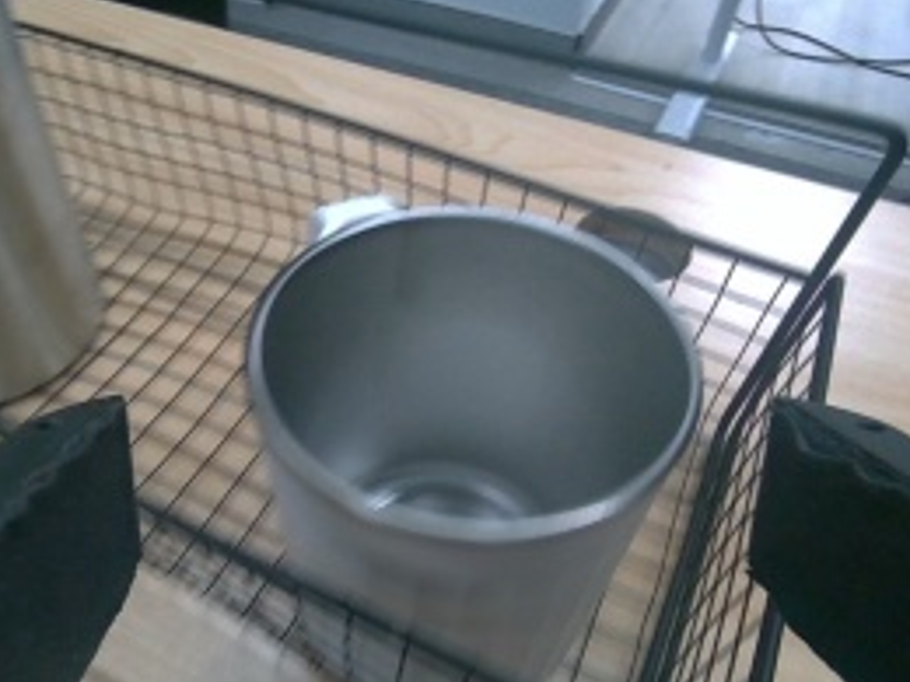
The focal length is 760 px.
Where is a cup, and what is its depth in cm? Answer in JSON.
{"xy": [477, 386], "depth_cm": 21.8}
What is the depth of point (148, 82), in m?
0.411
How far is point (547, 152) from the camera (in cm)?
37.1
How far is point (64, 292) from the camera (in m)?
0.261
